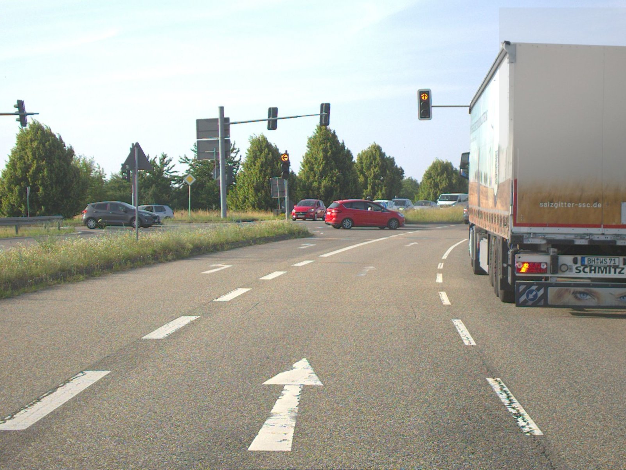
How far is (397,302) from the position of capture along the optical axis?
2120cm

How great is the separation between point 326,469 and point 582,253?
14.4 m

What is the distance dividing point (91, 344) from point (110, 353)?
0.90m

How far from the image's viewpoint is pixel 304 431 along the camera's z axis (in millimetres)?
9052

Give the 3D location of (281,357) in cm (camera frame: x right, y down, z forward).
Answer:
(-31, 122, 1338)

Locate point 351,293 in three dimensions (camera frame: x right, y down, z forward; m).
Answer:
(0.65, 1.00, 23.09)

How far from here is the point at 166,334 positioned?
51.5 feet

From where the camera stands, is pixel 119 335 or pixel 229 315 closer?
pixel 119 335

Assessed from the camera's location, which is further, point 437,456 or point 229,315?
point 229,315

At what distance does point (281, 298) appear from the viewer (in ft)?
71.8

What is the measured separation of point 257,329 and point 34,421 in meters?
7.17

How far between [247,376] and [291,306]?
26.8 feet

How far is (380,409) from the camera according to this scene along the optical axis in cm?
1019

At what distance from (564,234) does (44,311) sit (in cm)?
726

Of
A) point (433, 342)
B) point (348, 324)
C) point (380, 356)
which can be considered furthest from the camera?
point (348, 324)

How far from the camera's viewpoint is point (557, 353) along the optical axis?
14.2 metres

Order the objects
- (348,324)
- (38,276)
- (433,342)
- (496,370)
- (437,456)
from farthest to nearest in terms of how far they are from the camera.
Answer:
(38,276) → (348,324) → (433,342) → (496,370) → (437,456)

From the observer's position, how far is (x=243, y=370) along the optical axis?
12.4 metres

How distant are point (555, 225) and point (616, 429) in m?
8.88

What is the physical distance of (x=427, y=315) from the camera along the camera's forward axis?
18796 mm

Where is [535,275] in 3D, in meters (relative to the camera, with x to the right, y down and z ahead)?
(3.14, 0.57, 18.94)

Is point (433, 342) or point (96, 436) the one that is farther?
point (433, 342)

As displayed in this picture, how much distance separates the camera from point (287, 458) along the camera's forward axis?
8.21m
